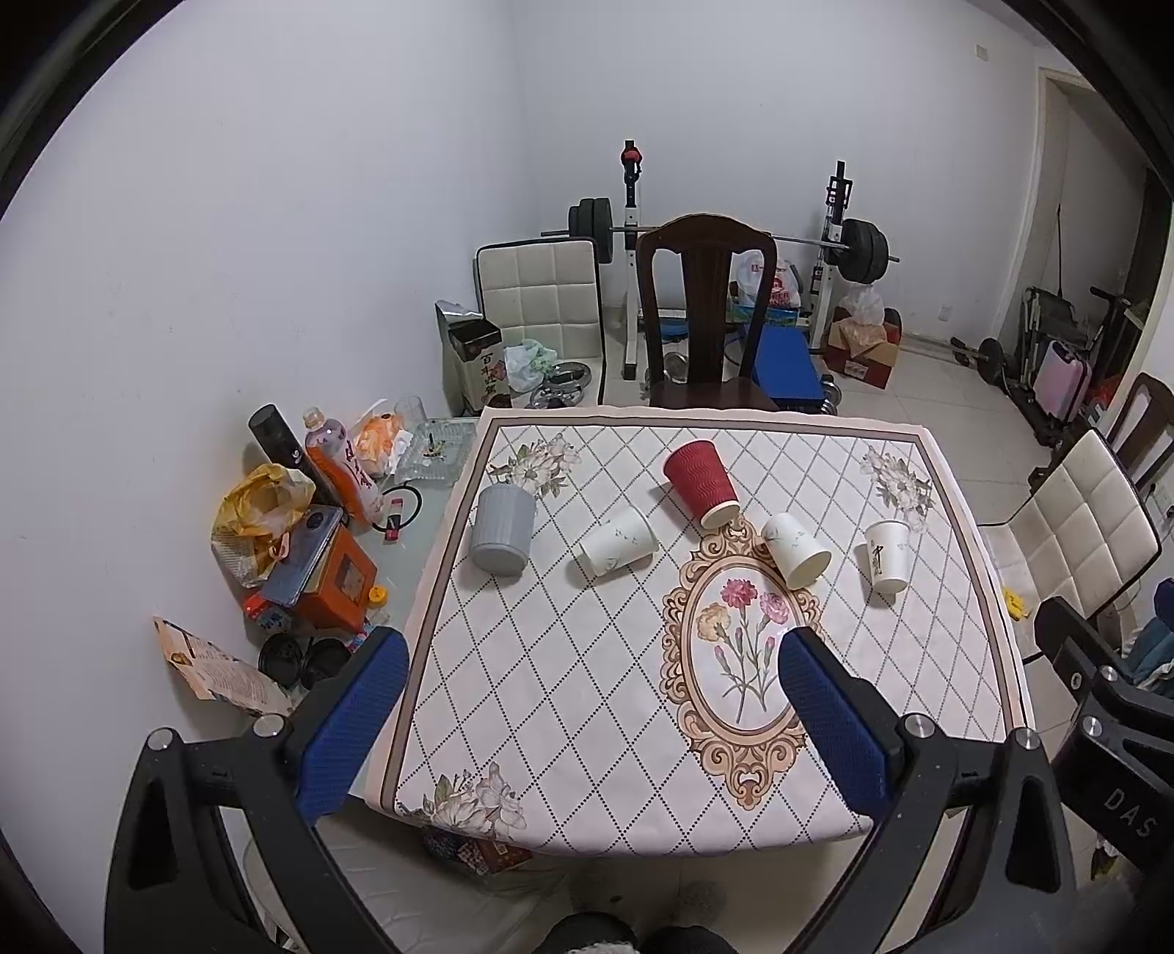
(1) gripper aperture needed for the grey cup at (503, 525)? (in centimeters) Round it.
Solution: Around 8 cm across.
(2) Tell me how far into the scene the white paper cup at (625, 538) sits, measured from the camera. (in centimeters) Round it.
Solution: Estimated at 57 cm.
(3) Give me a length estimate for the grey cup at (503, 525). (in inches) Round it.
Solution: That's around 5 in.
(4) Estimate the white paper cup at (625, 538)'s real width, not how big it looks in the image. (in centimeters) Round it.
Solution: I'd say 6 cm.
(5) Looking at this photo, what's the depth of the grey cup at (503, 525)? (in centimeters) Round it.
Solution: It's roughly 58 cm from the lens.
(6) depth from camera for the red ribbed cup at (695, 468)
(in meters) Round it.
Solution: 0.62 m or so.
